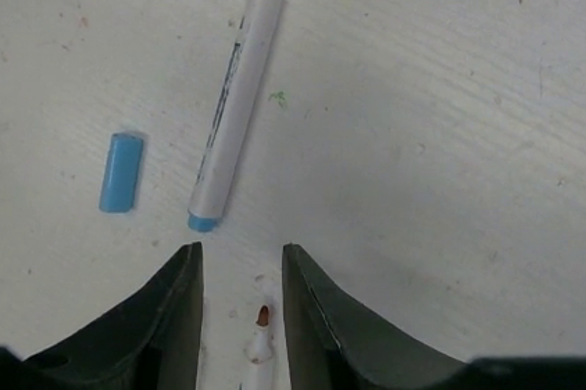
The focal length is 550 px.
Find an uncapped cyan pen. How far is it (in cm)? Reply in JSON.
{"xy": [238, 104], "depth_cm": 20.6}
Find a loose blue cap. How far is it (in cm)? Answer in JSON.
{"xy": [121, 171], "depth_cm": 21.5}
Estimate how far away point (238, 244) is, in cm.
21.2
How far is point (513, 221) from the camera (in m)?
0.189
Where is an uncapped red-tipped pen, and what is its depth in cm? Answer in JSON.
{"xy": [258, 364], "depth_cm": 20.8}
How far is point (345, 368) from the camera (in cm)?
7.1
